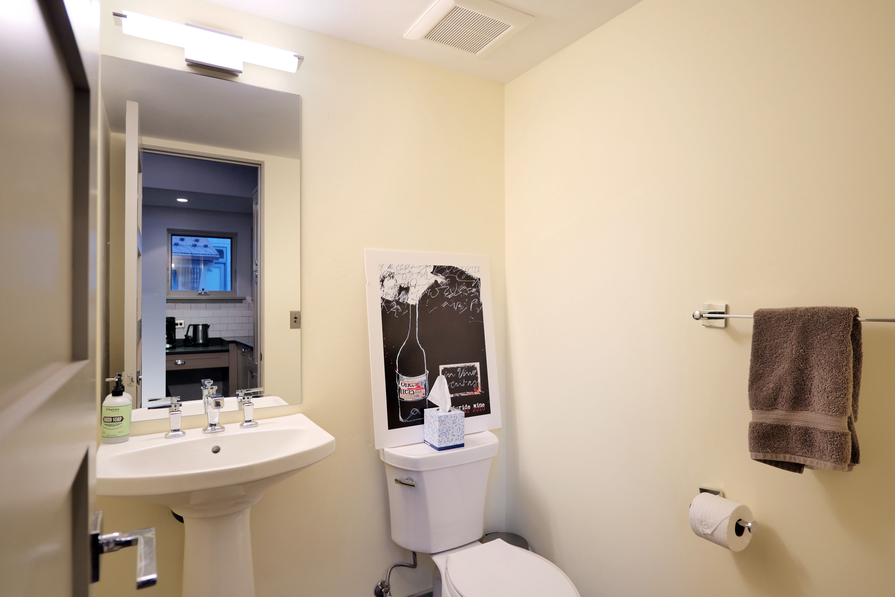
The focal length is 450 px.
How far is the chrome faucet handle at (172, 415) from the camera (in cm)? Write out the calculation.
Opposite edges: (164, 397), (170, 438)
Real size ≈ 12.4 cm
Apparent size = √((170 − 164)² + (438 − 397)²) = 41 px
Depth = focal length × real size ÷ apparent size = 450 × 12.4 ÷ 41 = 136.1 cm
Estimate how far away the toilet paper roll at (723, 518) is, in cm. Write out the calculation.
Opposite edges: (690, 505), (756, 531)
Real size ≈ 17.6 cm
Apparent size = √((756 − 690)² + (531 − 505)²) = 71 px
Depth = focal length × real size ÷ apparent size = 450 × 17.6 ÷ 71 = 111.5 cm
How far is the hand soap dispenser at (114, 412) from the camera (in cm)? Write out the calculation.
Opposite edges: (118, 373), (115, 443)
Real size ≈ 19.6 cm
Apparent size = √((118 − 115)² + (443 − 373)²) = 70 px
Depth = focal length × real size ÷ apparent size = 450 × 19.6 ÷ 70 = 126.0 cm
